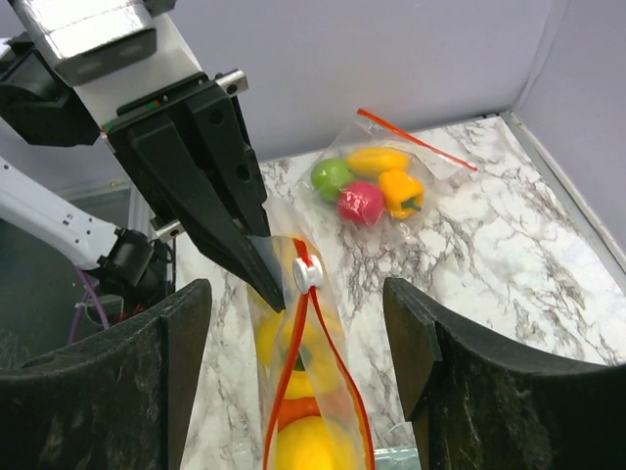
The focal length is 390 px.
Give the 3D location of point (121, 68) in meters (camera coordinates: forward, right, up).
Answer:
(0.172, -0.087, 0.076)

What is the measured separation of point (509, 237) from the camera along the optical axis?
0.660 metres

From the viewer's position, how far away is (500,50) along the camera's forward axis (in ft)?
2.373

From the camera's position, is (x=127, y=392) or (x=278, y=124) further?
(x=278, y=124)

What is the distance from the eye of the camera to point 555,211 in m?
0.680

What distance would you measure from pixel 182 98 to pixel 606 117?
693 millimetres

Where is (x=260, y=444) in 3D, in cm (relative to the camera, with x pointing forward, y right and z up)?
(52.0, -7.4, -28.1)

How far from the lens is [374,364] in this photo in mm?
565

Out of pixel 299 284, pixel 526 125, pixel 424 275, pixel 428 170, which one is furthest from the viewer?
pixel 526 125

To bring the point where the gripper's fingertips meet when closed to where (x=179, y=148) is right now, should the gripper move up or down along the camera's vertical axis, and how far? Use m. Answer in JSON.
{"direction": "up", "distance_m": 0.061}

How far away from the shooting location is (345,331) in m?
0.595

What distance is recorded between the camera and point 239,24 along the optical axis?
0.603 m

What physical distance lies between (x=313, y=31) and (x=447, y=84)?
30.3cm

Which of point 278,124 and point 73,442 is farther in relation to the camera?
point 278,124

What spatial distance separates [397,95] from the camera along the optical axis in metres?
0.770

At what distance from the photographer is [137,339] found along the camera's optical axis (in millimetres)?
87

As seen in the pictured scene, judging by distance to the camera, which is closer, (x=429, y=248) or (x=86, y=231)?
(x=86, y=231)

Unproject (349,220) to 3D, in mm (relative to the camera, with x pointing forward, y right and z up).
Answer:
(660, 60, 27)

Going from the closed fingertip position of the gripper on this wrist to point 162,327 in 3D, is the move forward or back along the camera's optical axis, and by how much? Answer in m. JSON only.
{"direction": "back", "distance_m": 0.050}

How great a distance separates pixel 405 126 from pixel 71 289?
731 mm

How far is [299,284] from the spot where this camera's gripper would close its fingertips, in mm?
28

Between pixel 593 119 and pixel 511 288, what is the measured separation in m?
0.319

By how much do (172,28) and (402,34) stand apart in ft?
1.958

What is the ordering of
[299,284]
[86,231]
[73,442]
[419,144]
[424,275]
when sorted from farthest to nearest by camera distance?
[419,144] → [424,275] → [86,231] → [299,284] → [73,442]

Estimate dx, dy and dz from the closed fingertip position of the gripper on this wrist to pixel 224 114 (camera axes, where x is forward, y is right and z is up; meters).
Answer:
(0.043, -0.038, 0.080)

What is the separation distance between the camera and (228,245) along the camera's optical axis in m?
0.204

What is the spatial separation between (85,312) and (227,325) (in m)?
0.250
